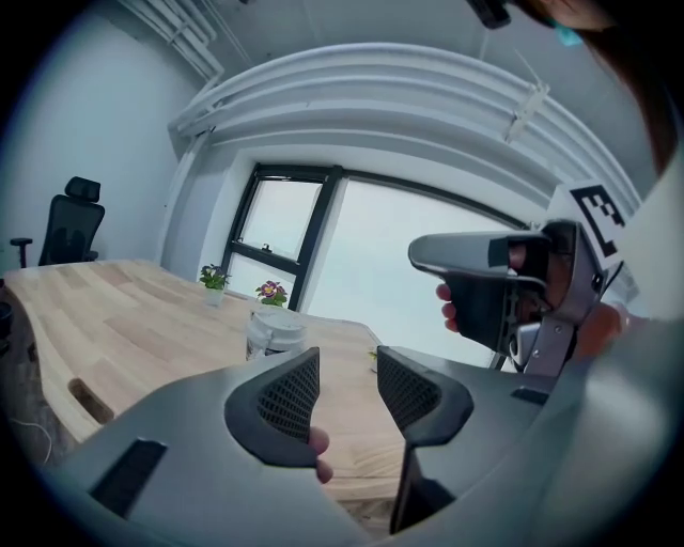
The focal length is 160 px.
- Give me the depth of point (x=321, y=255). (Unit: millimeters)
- About 1266 mm.
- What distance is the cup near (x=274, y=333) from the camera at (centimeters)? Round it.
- It's 18 cm away.
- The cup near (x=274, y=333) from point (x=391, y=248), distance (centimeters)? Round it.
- 109 cm
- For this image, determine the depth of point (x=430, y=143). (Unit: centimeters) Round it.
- Around 78 cm.
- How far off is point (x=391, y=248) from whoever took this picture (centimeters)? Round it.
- The camera is 115 cm from point (x=391, y=248).
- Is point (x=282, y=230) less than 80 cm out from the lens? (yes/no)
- No.
